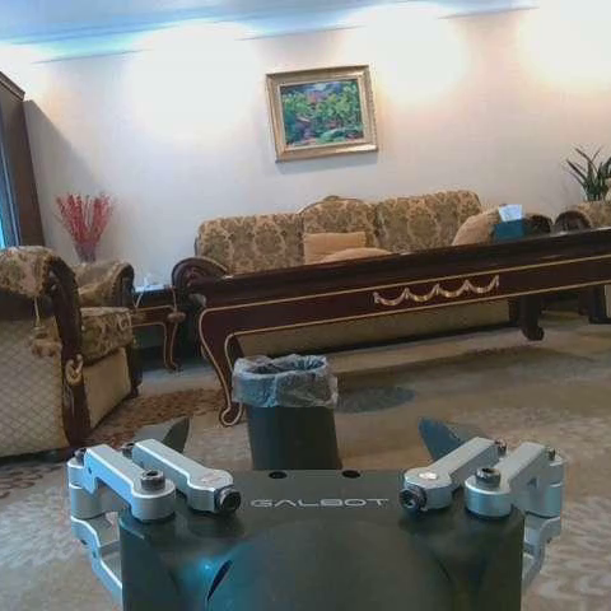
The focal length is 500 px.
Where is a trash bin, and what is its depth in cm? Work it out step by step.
Location: (288, 393)
Opposite edges: (247, 415), (332, 411)
Size in pixels = sqrt((332 - 247)^2 + (415 - 411)^2) = 85 px
Physical size: about 20.3 cm
Distance from the camera = focal length * physical size / size in pixels = 500 * 20.3 / 85 = 119.4 cm
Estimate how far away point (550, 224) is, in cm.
295.8
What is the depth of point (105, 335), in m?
1.846
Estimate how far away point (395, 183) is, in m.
3.901
